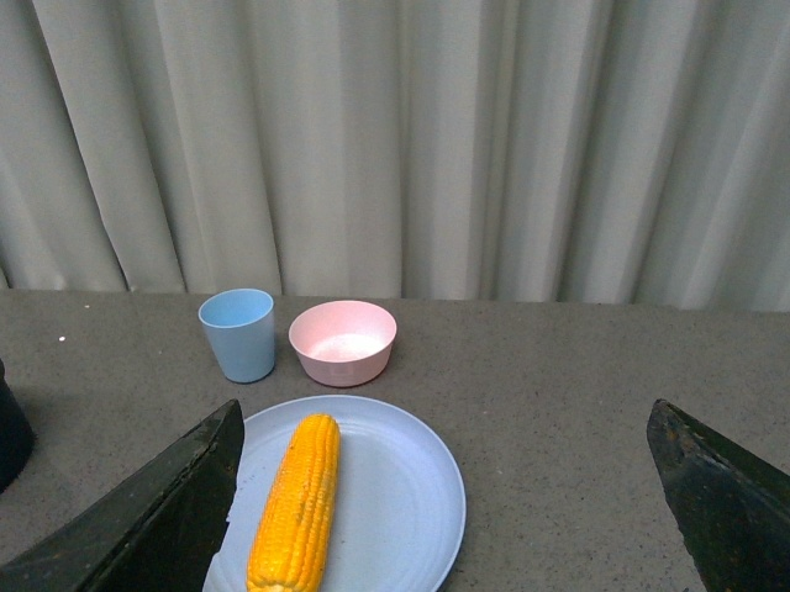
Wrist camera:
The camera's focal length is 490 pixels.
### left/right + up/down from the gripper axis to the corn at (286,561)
3.0 inches left, 9.0 inches down

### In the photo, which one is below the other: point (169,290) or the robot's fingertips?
the robot's fingertips

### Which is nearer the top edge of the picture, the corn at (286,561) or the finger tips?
the finger tips

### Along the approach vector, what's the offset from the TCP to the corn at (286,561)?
4.3 inches

